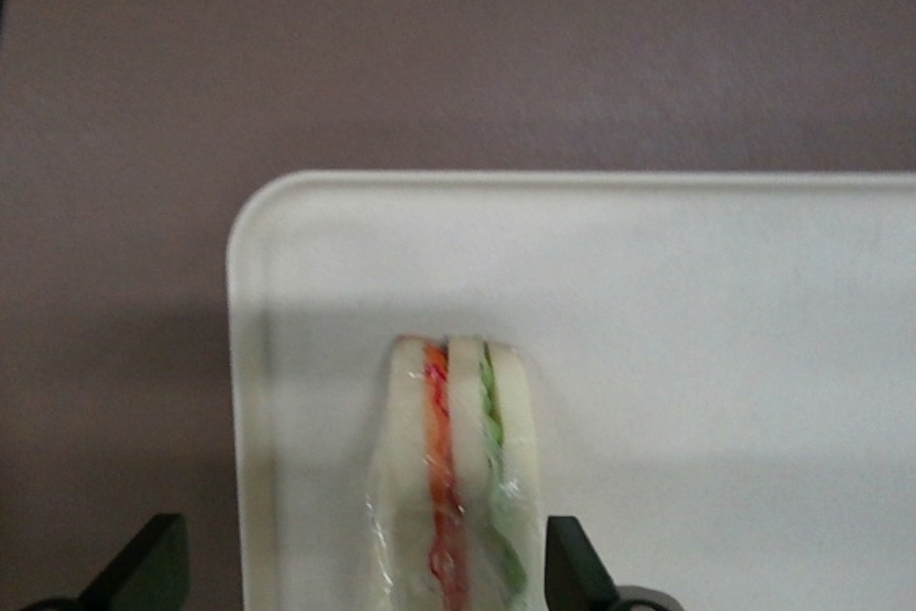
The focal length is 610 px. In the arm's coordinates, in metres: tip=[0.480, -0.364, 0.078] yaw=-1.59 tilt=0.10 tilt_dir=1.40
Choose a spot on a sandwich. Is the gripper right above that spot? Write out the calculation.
Sandwich: pixel (454, 477)
Spot straight below the gripper: (388, 476)
Offset right in the image ≈ 0.021 m
Offset up in the image ≈ 0.000 m
Image right, in the arm's axes = (cos(yaw), sin(yaw)) = (cos(-1.59), sin(-1.59)) = (-0.019, -1.000)
Image up, in the arm's axes = (-sin(yaw), cos(yaw)) = (1.000, -0.019)
Move = offset right × image right + offset up × image up = 0.021 × (-0.019, -1.000) + 0.000 × (1.000, -0.019) = (0.000, -0.021) m
New position = tip + move = (0.480, -0.364) + (0.000, -0.021) = (0.480, -0.385) m
Length of the move = √(0.000² + (-0.021)²) = 0.021 m
Lined up (within 0.02 m)? 0.021 ≥ 0.02, so no
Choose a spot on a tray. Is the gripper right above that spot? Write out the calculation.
Tray: pixel (696, 336)
Spot straight below the gripper: (388, 476)
Offset right in the image ≈ 0.108 m
Offset up in the image ≈ 0.039 m
Image right, in the arm's axes = (cos(yaw), sin(yaw)) = (cos(-1.59), sin(-1.59)) = (-0.019, -1.000)
Image up, in the arm's axes = (-sin(yaw), cos(yaw)) = (1.000, -0.019)
Move = offset right × image right + offset up × image up = 0.108 × (-0.019, -1.000) + 0.039 × (1.000, -0.019) = (0.037, -0.109) m
New position = tip + move = (0.480, -0.364) + (0.037, -0.109) = (0.517, -0.473) m
Length of the move = √(0.037² + (-0.109)²) = 0.115 m
Lined up (within 0.02 m)? 0.115 ≥ 0.02, so no
